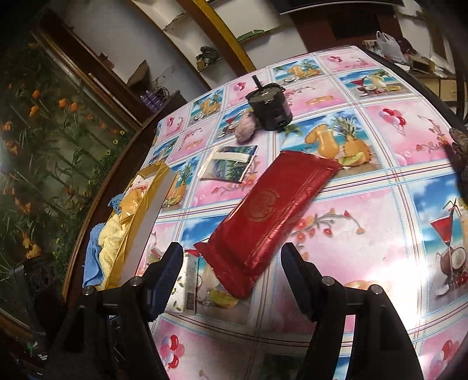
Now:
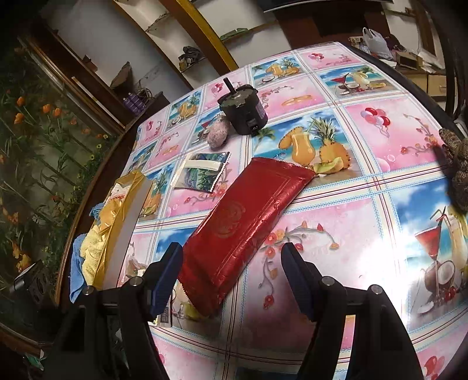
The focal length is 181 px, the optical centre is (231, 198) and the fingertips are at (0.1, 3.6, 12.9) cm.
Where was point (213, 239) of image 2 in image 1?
[247, 224]
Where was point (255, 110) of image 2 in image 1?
[282, 107]
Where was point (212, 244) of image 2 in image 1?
[245, 228]
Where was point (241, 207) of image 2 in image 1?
[275, 193]
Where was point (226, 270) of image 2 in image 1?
[260, 252]
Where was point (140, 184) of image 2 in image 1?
[164, 175]
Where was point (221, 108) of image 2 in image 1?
[249, 104]
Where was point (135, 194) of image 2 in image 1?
[159, 185]
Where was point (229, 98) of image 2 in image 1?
[257, 94]
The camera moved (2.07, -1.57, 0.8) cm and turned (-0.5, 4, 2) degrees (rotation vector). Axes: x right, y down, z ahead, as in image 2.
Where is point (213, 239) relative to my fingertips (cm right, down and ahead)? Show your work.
Same point in image 1: (247, 224)
Lens distortion: small
With the camera's turn undone = (247, 224) rotated by (0.5, -4, -2) degrees = (235, 222)
Parallax in x = 235 - 213 = 22 px
Pixels from centre = 235 - 231 = 4 px
Depth = (focal length × move right - pixels from centre × move ahead) / parallax = (181 × 2.07 - 4 × 0.8) / 22 = (374.67 - 3.2) / 22 = 371.47 / 22 = 16.9 cm
Right of the camera ≈ -1.7 cm
Down from the camera ≈ 4.0 cm
Offset = (right, down, depth) - fingertips = (-1.7, 4.0, 16.9) - (0.1, 3.6, 12.9) = (-1.8, 0.4, 4.0) cm
If I closed now, would that point be between the fingertips? no
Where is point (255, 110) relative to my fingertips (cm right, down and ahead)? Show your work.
Same point in image 1: (282, 107)
Lens distortion: too large to triangulate
Depth ≈ 23.4 cm
Right of the camera ≈ 3.3 cm
Down from the camera ≈ -12.5 cm
Offset = (right, down, depth) - fingertips = (3.3, -12.5, 23.4) - (0.1, 3.6, 12.9) = (3.2, -16.1, 10.5) cm
If I closed now, would that point be between the fingertips? no
